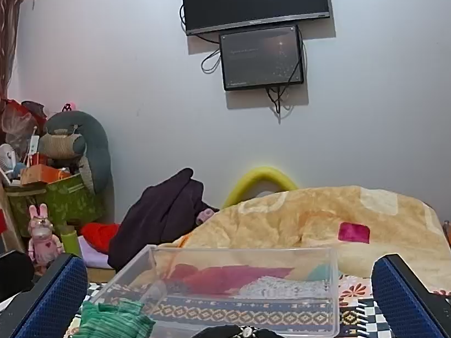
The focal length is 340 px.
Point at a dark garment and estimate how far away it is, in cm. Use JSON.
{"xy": [168, 207], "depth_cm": 108.8}
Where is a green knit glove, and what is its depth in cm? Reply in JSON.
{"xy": [113, 334], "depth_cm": 26.5}
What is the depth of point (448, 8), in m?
1.337
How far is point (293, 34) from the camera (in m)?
1.513
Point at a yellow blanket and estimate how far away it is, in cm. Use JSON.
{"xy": [401, 225], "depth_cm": 81.8}
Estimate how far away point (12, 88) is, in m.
2.038
